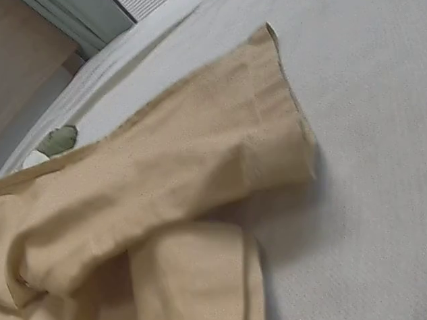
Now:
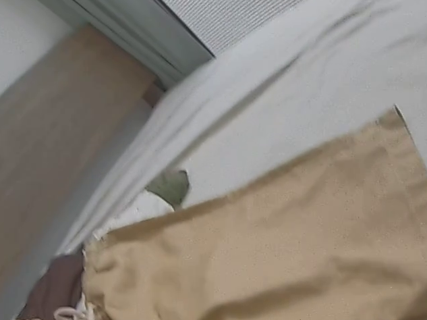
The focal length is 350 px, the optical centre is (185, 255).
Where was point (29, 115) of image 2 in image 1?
out of view
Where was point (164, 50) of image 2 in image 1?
[88, 21]
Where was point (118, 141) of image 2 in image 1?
[35, 111]
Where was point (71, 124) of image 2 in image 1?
out of view
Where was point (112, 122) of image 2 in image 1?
[29, 91]
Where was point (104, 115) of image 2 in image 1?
[20, 84]
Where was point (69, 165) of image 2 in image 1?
out of view
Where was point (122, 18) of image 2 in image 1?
out of view
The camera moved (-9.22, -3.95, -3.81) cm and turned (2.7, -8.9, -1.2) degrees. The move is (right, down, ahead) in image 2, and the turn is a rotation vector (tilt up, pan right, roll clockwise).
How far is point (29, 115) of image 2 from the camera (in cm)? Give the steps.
Match in image 1: out of view, so can't triangulate
Estimated depth ≈ 110.4 cm
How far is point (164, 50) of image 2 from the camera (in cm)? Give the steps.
Match in image 1: (88, 21)
Lens distortion: too large to triangulate
Estimated depth ≈ 128.6 cm
